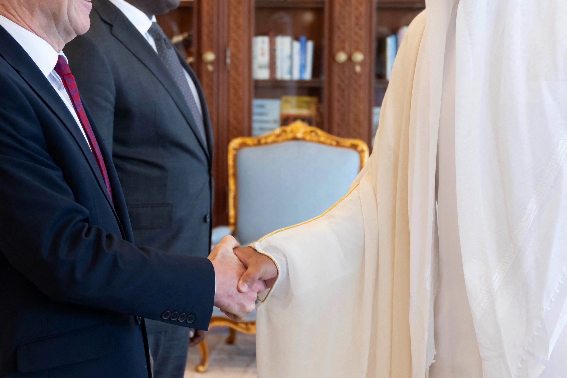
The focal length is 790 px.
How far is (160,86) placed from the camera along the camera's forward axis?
215 cm

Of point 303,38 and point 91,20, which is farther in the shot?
point 303,38

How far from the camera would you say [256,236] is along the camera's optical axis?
4.05 m

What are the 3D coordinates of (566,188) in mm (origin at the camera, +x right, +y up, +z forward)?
(479, 1, 1315)

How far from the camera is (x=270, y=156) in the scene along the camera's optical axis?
4095 mm

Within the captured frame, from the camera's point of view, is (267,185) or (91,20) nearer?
(91,20)

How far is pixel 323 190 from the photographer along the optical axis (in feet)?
13.2

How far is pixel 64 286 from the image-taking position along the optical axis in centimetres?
120

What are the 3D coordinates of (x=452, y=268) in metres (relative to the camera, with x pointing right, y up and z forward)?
(0.32, -0.15, 1.49)

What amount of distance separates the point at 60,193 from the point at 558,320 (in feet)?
2.73

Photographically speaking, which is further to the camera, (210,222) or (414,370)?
(210,222)

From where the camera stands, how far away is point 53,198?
1.19 meters

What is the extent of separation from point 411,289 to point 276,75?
119 inches

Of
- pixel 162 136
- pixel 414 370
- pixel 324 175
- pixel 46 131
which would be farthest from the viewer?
pixel 324 175

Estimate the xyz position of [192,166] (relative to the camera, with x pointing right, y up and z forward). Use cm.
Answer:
(-25, 6, 223)

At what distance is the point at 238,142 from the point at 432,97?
9.12 feet

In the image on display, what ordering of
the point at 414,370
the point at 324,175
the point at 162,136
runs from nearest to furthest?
the point at 414,370 < the point at 162,136 < the point at 324,175

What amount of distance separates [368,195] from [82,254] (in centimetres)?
67

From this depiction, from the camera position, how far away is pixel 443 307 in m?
1.49

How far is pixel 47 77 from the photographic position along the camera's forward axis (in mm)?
1351

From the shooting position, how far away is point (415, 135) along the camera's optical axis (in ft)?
4.93

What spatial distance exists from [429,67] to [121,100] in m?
0.94

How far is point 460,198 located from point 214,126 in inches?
121
